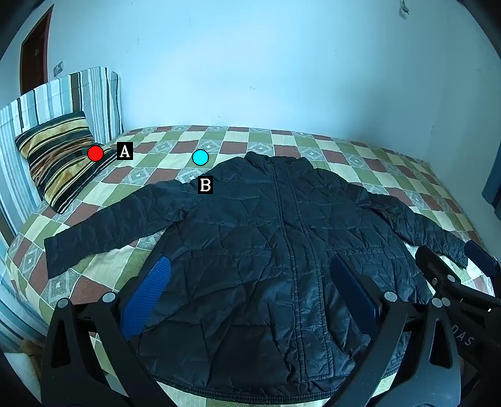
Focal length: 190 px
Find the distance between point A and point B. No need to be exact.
47 cm.
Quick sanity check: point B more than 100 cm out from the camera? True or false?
False.
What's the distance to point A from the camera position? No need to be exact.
58 cm.
